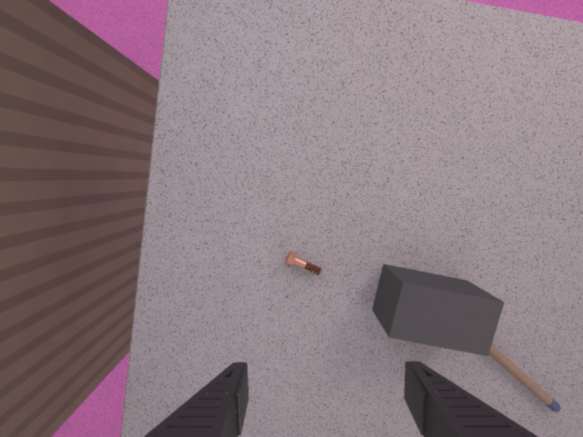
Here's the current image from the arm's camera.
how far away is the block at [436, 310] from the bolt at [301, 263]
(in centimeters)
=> 11.7
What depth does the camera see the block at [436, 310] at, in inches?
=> 9.9
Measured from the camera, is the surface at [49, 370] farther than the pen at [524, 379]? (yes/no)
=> Yes
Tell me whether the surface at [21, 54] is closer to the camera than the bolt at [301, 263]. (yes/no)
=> No
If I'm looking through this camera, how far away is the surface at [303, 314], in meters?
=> 0.307
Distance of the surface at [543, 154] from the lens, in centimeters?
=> 28.8
